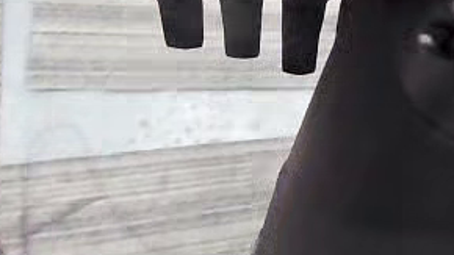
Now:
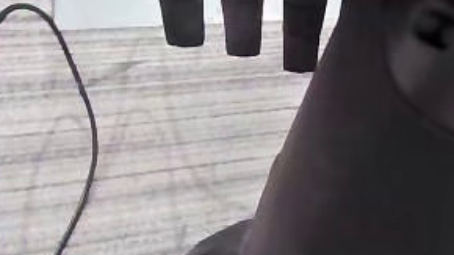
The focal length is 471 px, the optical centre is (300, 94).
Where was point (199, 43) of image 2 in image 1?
moved
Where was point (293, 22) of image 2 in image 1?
on the gripper
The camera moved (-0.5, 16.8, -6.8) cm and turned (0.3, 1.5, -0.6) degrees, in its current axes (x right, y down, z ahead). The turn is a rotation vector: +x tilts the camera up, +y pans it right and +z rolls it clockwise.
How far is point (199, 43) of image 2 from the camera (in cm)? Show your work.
Match in image 1: it moved, so can't triangulate
Depth by eye ~ 6.7 cm
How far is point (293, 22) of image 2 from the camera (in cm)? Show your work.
Match in image 1: it moves with the camera, so can't triangulate
Depth by eye ~ 13.2 cm
